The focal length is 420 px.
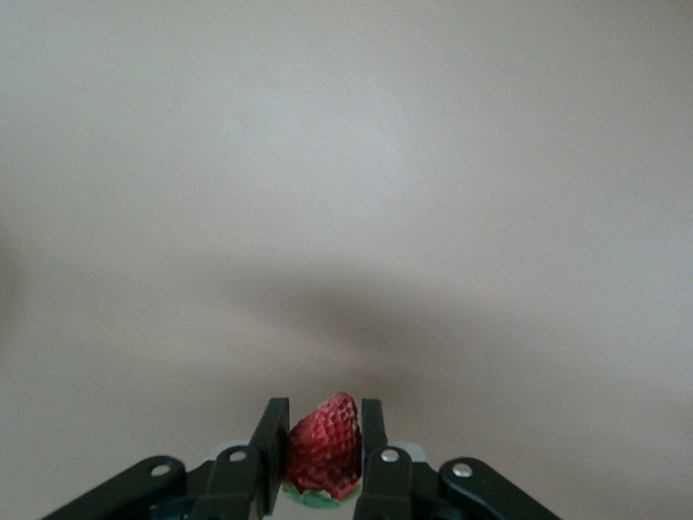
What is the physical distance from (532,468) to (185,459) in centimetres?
25.5

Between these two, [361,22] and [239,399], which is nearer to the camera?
[361,22]

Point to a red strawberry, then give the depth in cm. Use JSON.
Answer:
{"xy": [323, 449], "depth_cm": 14.2}

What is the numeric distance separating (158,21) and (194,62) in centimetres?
3.5

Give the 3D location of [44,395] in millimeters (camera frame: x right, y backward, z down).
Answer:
(-224, -305, 96)

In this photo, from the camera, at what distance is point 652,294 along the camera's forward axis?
28.7 centimetres

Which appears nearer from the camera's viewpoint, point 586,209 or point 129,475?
point 129,475

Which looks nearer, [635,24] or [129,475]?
[129,475]

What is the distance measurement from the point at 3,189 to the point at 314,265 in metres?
0.222

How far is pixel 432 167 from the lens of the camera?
11.04 inches

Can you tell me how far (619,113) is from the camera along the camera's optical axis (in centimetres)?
27.4

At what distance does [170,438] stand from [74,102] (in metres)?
0.245

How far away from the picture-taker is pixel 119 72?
0.910 feet

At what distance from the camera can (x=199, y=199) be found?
0.939 ft

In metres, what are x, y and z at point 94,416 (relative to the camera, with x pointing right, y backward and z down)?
(-0.188, -0.306, 0.112)

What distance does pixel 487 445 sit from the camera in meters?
0.302

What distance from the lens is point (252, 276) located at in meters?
0.292

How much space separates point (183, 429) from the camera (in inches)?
12.03
